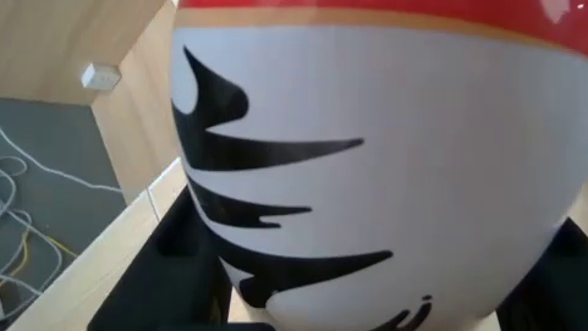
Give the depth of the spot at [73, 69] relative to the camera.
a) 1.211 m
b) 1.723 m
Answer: a)
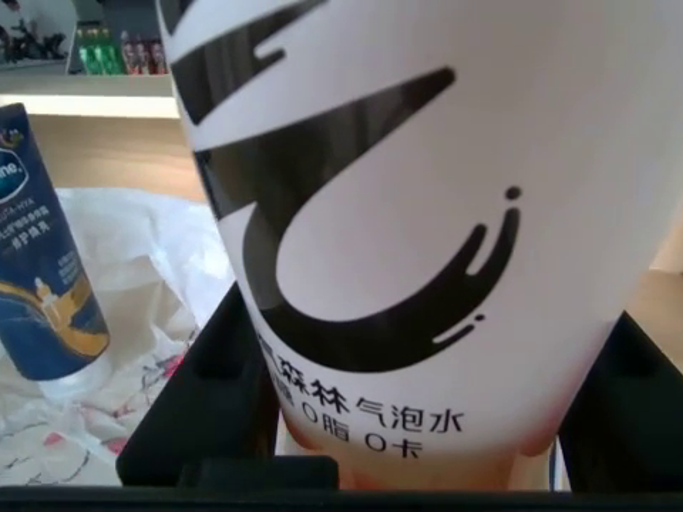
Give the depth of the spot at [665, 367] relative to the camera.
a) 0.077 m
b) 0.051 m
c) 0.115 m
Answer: a)
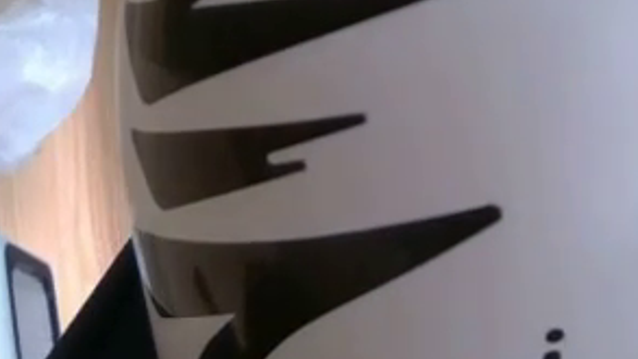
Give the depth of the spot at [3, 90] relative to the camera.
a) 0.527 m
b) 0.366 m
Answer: a)
